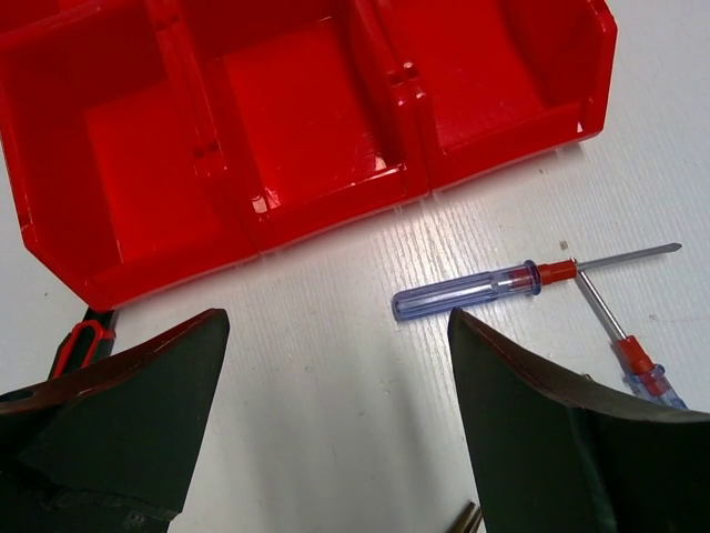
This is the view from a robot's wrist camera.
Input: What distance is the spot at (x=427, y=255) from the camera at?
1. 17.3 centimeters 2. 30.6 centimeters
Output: 2
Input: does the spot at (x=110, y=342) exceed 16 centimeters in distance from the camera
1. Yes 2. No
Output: 1
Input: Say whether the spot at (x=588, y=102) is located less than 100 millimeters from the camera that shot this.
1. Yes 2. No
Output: 2
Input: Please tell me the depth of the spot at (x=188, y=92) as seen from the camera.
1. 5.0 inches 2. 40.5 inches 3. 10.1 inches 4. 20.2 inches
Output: 3
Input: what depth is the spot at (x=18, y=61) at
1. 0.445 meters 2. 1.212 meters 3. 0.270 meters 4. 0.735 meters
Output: 3
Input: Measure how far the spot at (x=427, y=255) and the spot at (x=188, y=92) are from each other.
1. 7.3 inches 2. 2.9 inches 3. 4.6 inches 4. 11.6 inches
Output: 1
